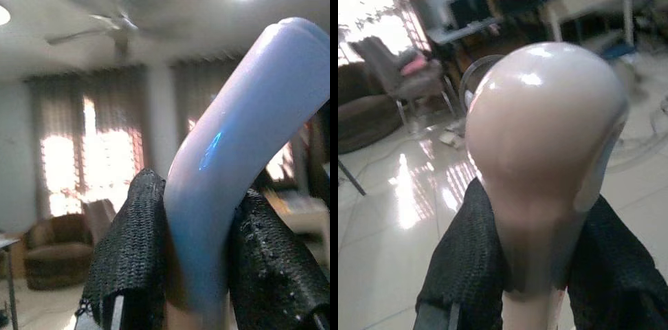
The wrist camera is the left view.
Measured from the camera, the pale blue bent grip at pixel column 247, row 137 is 71 millimeters away.
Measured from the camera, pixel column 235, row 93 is 73 millimeters away.
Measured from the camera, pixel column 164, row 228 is 71 millimeters away.
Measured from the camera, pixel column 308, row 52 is 69 millimeters away.
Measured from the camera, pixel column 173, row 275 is 77 millimeters away.
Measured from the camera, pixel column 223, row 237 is 72 millimeters away.
